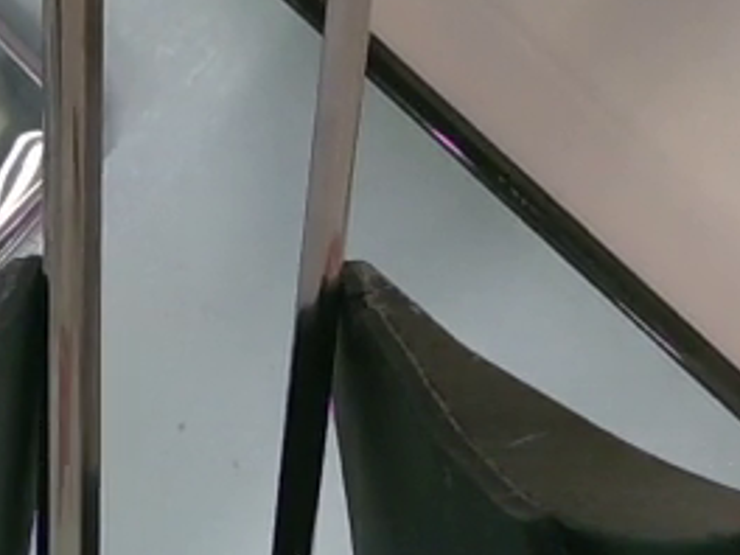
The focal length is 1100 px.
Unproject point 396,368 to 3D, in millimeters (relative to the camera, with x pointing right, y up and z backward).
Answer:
(2, -9, -109)

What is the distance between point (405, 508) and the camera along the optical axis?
0.106 m

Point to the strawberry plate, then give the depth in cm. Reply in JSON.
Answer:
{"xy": [634, 40], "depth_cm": 20.6}

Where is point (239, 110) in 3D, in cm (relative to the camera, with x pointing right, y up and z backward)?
(-2.6, 3.3, -21.6)

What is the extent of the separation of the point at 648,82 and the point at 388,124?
0.158 feet

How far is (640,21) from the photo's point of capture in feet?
0.671

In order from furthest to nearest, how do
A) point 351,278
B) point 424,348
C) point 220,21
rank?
point 220,21, point 351,278, point 424,348

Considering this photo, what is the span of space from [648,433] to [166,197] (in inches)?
4.26

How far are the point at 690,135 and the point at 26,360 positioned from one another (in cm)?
13.6

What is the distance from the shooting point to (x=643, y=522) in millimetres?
69

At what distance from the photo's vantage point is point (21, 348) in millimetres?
123

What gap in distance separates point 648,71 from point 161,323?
0.109m

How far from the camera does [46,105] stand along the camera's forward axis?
214 millimetres

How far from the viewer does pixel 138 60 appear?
0.213 metres

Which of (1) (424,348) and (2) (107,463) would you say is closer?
(1) (424,348)

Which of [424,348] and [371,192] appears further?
[371,192]

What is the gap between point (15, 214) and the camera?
0.224 meters

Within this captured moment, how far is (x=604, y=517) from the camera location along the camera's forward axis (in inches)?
2.81
